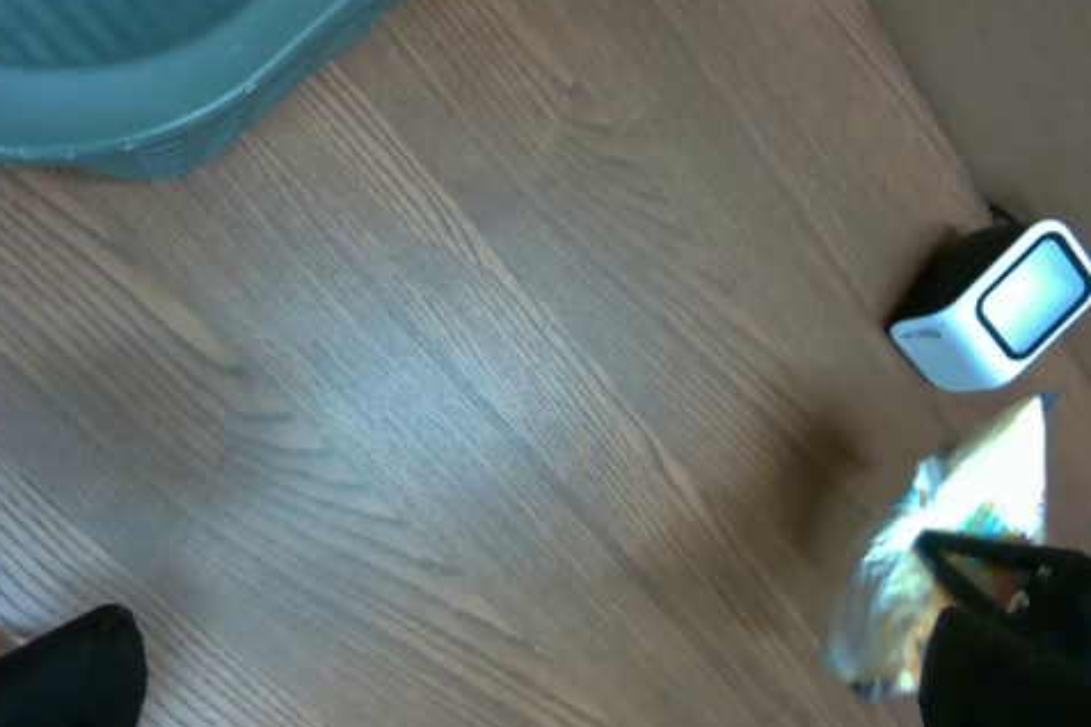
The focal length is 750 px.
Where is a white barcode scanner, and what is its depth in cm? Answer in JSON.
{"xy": [1002, 291], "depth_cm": 54.9}
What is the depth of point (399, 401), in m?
0.457
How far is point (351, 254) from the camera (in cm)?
44.3
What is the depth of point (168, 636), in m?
0.414
